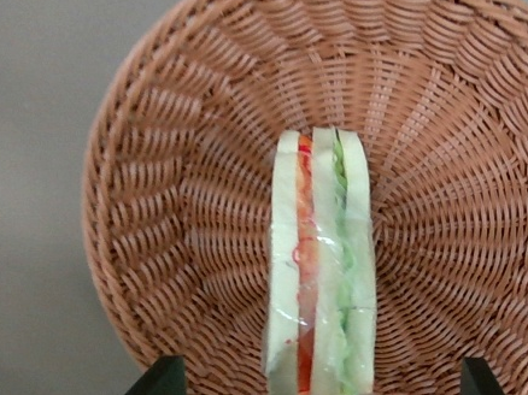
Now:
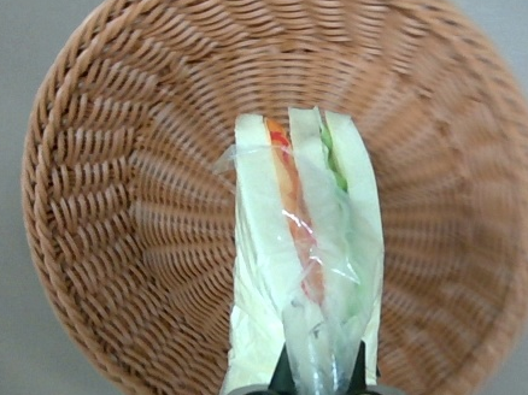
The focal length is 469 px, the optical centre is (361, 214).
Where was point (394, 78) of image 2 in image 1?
[441, 70]
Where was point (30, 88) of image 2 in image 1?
[73, 131]
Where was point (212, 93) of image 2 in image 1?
[257, 110]
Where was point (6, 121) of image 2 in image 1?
[52, 167]
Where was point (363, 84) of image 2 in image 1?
[409, 81]
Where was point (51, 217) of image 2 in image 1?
[115, 256]
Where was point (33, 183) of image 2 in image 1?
[94, 224]
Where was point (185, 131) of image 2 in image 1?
[233, 153]
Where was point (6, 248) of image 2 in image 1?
[64, 295]
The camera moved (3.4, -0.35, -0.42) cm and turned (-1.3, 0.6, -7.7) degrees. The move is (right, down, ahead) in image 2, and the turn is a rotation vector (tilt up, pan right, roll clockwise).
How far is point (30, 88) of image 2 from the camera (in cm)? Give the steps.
In image 1: (73, 131)
Lens distortion: small
Corrected for the turn = (73, 131) rotated by (1.3, -0.6, 7.7) degrees = (79, 81)
Disparity in x = 79 - 30 = 49 px
Pixels from centre = 79 - 361 = -282 px
Depth = (focal length * move right - pixels from centre * move ahead) / disparity = (469 * 3.4 - (-282) * (-0.42)) / 49 = (1594.6 - 118.44) / 49 = 1476.16 / 49 = 30.1 cm
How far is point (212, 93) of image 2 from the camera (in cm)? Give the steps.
In image 1: (257, 110)
Lens distortion: small
Corrected for the turn = (257, 110) rotated by (1.3, -0.6, 7.7) degrees = (267, 85)
Disparity in x = 267 - 212 = 55 px
Pixels from centre = 267 - 361 = -94 px
Depth = (focal length * move right - pixels from centre * move ahead) / disparity = (469 * 3.4 - (-94) * (-0.42)) / 55 = (1594.6 - 39.48) / 55 = 1555.12 / 55 = 28.3 cm
